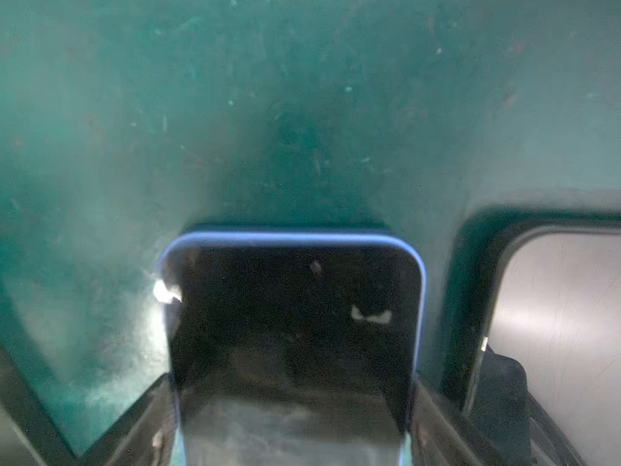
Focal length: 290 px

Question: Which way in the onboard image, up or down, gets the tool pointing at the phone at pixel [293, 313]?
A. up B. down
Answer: A

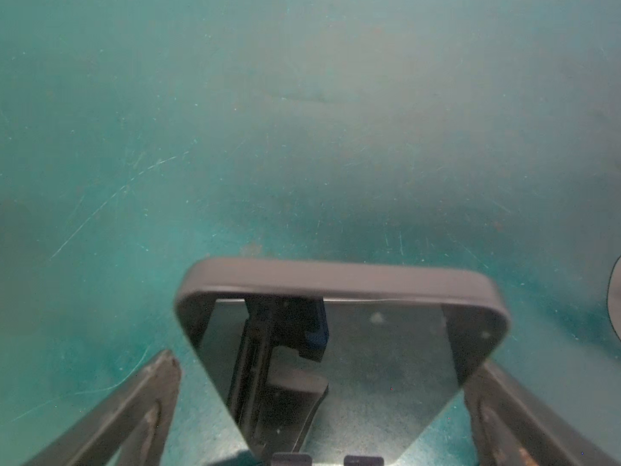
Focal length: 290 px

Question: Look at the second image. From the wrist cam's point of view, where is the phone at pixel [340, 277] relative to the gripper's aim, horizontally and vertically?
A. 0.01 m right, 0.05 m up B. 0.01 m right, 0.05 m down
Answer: A

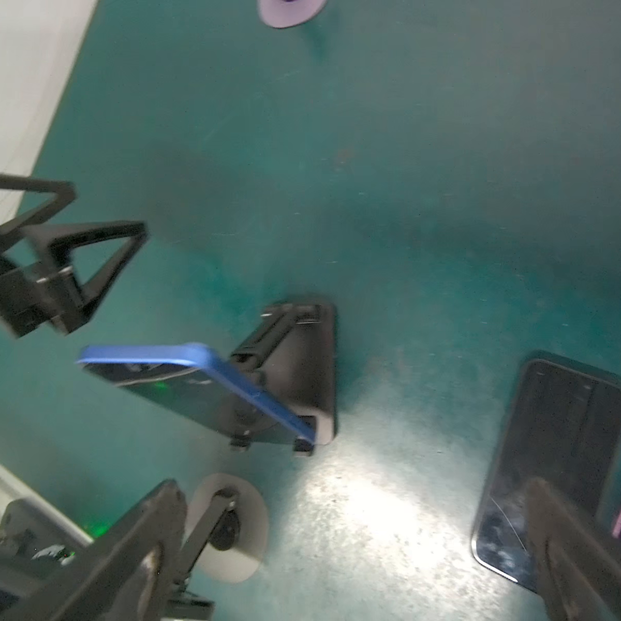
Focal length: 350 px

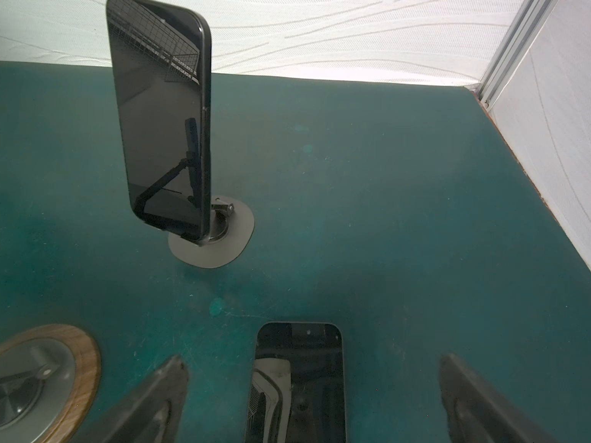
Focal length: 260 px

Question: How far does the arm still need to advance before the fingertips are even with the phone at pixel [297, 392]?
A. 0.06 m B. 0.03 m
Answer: A

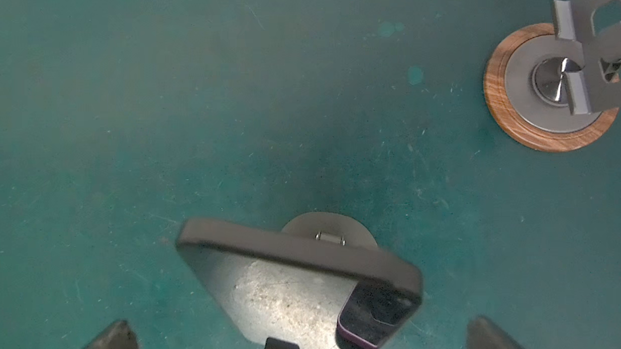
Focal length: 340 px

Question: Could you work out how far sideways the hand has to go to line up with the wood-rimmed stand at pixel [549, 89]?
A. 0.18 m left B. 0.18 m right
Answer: B

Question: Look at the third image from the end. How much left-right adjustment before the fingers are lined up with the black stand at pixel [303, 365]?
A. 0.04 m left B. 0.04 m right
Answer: A

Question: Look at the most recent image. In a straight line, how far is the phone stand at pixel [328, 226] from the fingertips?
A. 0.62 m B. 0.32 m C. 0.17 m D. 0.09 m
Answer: C

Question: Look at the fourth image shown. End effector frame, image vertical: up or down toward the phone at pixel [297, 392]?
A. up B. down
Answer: B

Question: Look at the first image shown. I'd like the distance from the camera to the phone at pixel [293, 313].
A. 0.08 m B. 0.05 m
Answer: A

